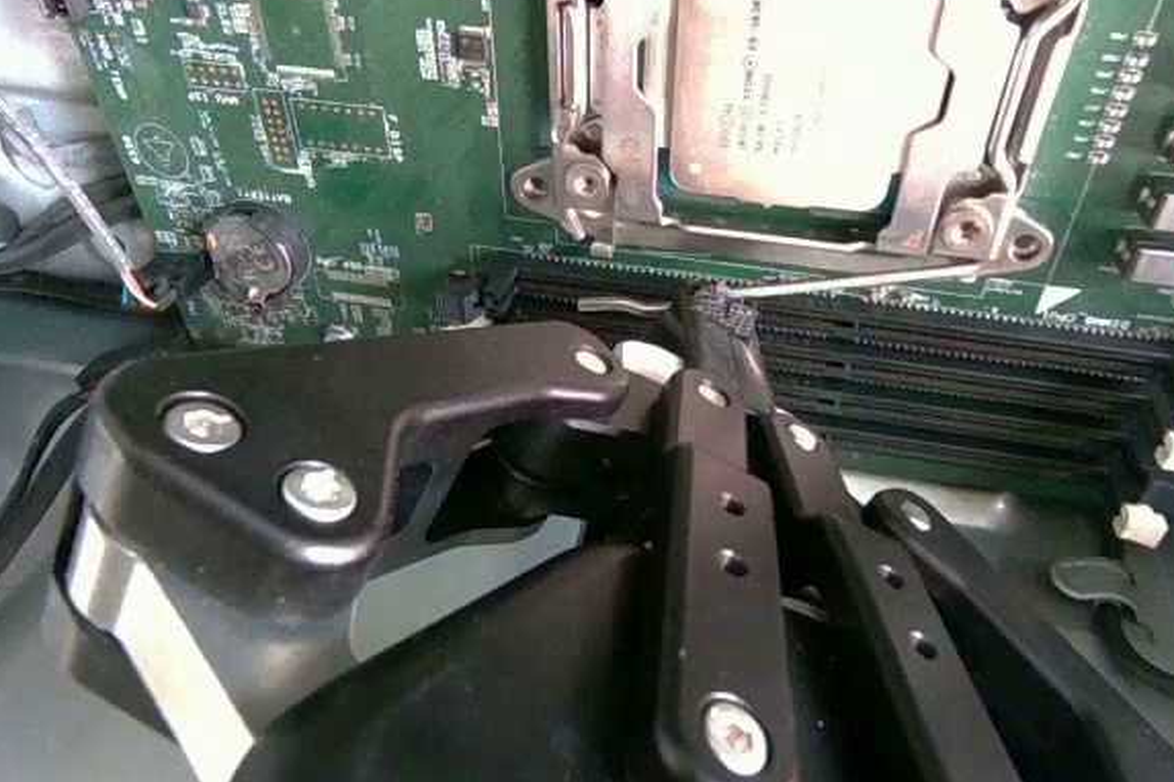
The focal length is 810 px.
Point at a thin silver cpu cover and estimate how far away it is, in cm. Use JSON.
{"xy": [806, 74], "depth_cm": 13.1}
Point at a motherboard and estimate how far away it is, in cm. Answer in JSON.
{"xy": [984, 136], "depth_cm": 13.3}
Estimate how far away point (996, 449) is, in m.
0.178
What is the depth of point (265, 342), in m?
0.208
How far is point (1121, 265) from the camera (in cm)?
14.4
